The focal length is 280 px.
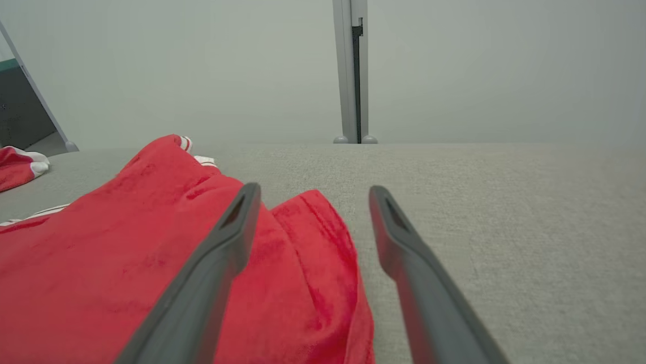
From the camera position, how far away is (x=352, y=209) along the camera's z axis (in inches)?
10.07

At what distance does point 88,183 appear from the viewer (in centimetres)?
36.9

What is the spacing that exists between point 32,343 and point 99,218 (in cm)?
12.6

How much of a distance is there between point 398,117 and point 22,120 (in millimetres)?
2244

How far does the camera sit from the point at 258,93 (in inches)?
26.53

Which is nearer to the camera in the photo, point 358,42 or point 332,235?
point 332,235

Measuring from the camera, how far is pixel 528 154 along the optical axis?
12.82 inches

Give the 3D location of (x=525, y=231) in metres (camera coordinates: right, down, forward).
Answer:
(0.161, 0.039, 0.218)

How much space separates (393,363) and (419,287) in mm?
110

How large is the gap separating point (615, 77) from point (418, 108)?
1.189ft

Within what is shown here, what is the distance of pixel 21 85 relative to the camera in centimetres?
154.7

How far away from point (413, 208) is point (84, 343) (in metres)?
0.263

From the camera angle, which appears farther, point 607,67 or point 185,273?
point 607,67

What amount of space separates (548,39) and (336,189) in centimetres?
52.6

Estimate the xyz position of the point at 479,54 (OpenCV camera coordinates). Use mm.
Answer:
(306, -249, 530)

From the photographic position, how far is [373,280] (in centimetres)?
19.3

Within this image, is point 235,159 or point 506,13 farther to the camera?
point 506,13

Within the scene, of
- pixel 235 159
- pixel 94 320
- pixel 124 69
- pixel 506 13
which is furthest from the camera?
pixel 124 69

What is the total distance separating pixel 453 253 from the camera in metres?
0.205

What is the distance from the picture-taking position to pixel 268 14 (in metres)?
0.569

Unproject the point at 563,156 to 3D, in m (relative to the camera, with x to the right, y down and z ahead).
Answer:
(0.277, -0.029, 0.313)

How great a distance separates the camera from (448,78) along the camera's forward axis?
0.566 m

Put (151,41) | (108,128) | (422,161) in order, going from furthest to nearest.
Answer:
1. (108,128)
2. (151,41)
3. (422,161)
